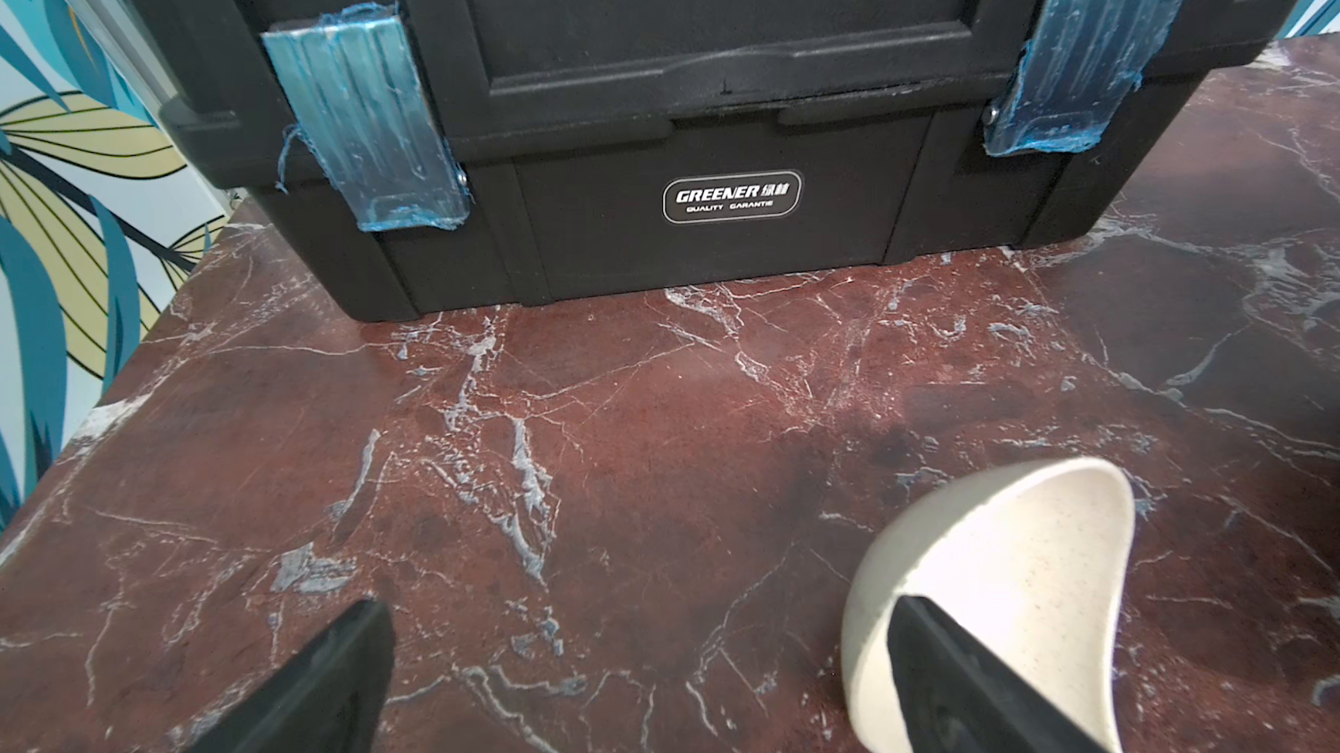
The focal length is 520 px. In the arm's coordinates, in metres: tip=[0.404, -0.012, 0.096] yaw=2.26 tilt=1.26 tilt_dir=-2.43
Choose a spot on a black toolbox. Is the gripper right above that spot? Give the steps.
Black toolbox: at (702, 62)
Going straight down, the gripper lands at: (656, 718)
Gap right in the picture ≈ 0.023 m
Gap up in the picture ≈ 0.156 m
Picture right, in the arm's axes = (cos(yaw), sin(yaw)) = (cos(2.26), sin(2.26)) = (-0.636, 0.772)
Picture up, in the arm's axes = (-sin(yaw), cos(yaw)) = (-0.772, -0.636)
Move = gap right × picture right + gap up × picture up = 0.023 × (-0.636, 0.772) + 0.156 × (-0.772, -0.636) = (-0.135, -0.081) m
Target = tip + move = (0.404, -0.012) + (-0.135, -0.081) = (0.269, -0.093) m
Length of the move = √((-0.135)² + (-0.081)²) = 0.157 m
Lined up (within 0.02 m)? 0.157 ≥ 0.02, so no
